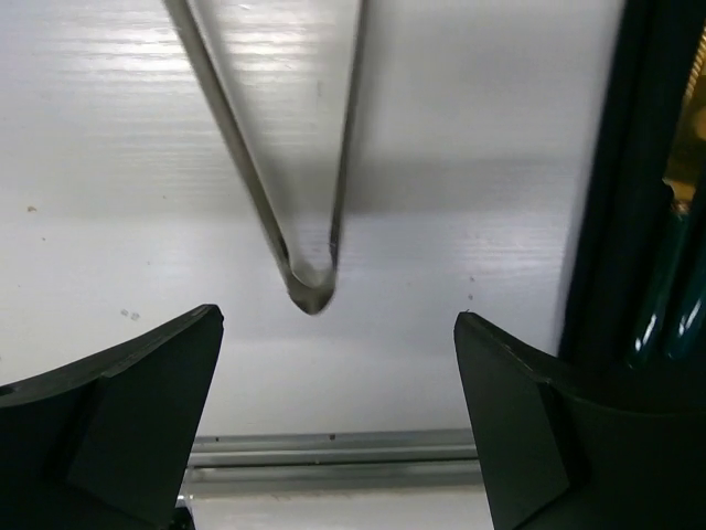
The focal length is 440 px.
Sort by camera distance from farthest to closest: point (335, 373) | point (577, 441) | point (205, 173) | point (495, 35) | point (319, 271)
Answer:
point (335, 373), point (319, 271), point (205, 173), point (495, 35), point (577, 441)

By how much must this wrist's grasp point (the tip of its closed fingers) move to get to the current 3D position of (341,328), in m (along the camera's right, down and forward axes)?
(0.000, 0.013, 0.070)

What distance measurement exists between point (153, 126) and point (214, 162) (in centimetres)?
2.8

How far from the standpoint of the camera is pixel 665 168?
178mm

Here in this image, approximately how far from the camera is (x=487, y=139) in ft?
0.592

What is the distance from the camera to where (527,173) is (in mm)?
186

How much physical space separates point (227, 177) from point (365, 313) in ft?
0.298

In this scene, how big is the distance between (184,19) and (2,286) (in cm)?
15.4

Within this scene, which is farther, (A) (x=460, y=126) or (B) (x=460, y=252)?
(B) (x=460, y=252)

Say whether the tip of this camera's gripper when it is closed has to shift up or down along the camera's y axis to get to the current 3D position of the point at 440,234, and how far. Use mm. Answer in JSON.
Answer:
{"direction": "up", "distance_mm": 32}

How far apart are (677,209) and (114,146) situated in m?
0.241

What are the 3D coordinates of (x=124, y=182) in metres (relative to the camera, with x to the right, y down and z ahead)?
(-0.099, -0.037, 0.186)

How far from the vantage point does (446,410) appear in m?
0.243

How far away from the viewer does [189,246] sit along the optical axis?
19.9 centimetres

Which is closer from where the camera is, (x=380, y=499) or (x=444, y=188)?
(x=444, y=188)

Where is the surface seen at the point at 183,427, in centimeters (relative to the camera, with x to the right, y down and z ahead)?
(-4.7, 4.4, 12.1)

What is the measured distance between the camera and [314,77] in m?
0.170

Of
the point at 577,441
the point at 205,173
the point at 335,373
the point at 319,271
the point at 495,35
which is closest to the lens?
the point at 577,441

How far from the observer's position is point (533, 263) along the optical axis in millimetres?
205

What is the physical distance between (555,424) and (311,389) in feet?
0.575

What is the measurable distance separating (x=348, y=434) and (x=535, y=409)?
0.608ft

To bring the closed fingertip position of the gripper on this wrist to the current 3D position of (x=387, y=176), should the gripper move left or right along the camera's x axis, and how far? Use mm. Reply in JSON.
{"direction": "right", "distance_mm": 21}

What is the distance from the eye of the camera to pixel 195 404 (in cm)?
12.9

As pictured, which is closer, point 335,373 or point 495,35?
point 495,35

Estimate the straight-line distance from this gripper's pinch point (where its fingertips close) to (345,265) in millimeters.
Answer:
58

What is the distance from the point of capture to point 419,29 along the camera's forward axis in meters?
0.163

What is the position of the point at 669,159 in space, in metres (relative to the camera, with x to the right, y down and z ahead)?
(0.130, -0.045, 0.176)
